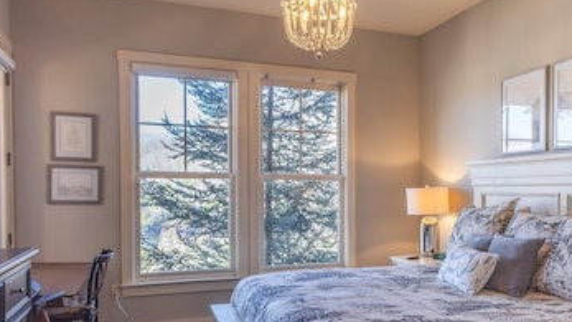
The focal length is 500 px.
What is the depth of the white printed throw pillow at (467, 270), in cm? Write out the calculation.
Endpoints: (445, 257), (489, 279)
Physical span ≈ 27.9 cm
Span in pixels = √((489 − 445)² + (279 − 257)²) = 49 px
Distance from the camera = focal length × physical span ÷ span in pixels = 500 × 27.9 ÷ 49 = 284.7 cm
